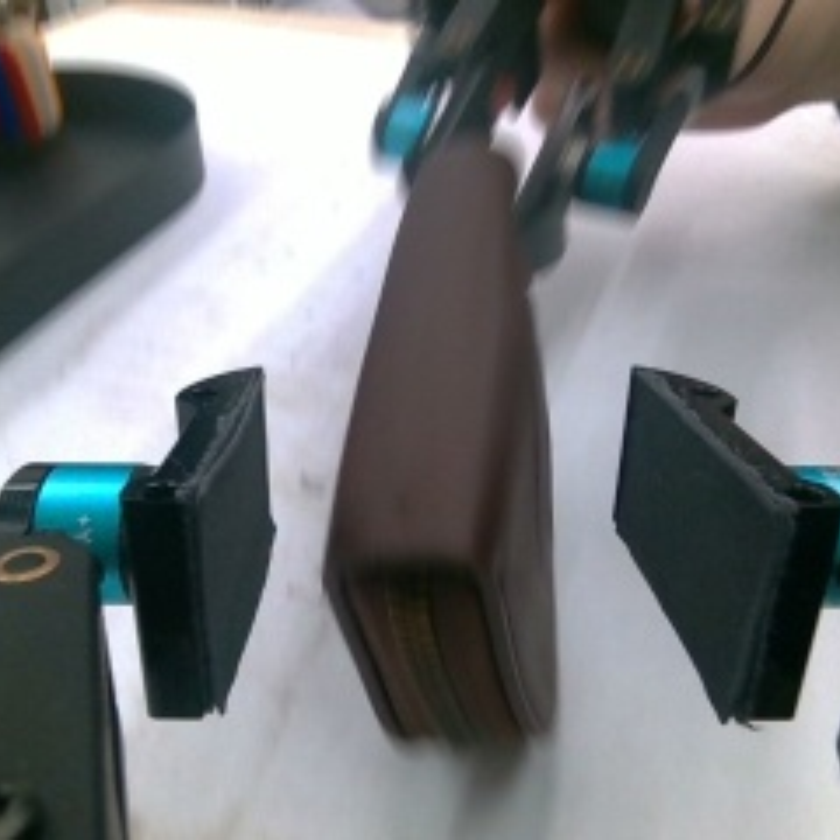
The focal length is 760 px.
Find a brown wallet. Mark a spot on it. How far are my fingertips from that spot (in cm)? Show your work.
Where the fingertips would meet: pixel (443, 470), depth ≈ 11.4 cm
Brown wallet: pixel (442, 509), depth ≈ 10.5 cm
Forward = object depth − fingertip depth = 10.5 − 11.4 = -0.9 cm
Right of the fingertips ≈ -0.1 cm
Down from the fingertips ≈ 0.5 cm
Distance = √(forward² + right² + down²) = √((-0.9)² + (-0.1)² + 0.5²) = 1.0 cm
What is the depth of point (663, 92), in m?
0.170
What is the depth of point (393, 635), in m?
0.110
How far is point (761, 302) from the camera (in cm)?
28.2
